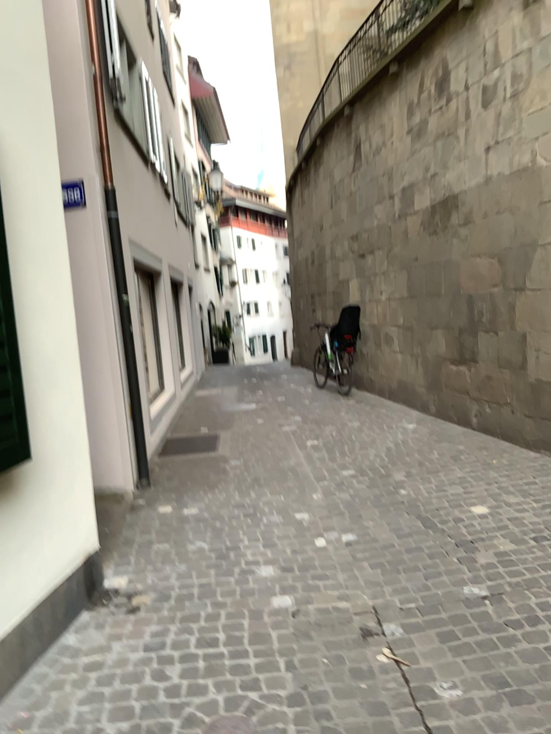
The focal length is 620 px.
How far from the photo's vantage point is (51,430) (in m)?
2.96

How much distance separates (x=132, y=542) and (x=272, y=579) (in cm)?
110

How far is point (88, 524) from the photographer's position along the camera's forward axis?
3.27 metres

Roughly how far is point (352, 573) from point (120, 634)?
125cm

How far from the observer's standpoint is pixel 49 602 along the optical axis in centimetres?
282

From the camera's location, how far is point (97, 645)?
2752 mm

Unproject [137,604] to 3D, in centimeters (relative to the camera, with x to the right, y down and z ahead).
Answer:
(-70, 121, 311)

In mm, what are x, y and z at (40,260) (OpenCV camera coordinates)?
(-1113, -489, 2900)

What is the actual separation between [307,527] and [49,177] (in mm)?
2603

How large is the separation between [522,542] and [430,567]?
0.60 metres

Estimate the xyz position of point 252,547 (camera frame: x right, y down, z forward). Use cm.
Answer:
(-15, 112, 377)

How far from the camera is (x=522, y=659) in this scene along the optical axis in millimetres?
2467

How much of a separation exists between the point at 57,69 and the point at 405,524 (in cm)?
333

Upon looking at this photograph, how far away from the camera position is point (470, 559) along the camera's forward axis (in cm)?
338

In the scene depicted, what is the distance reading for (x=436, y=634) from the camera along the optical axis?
2709 mm

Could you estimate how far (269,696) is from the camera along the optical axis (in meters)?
2.35

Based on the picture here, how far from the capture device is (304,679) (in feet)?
8.05
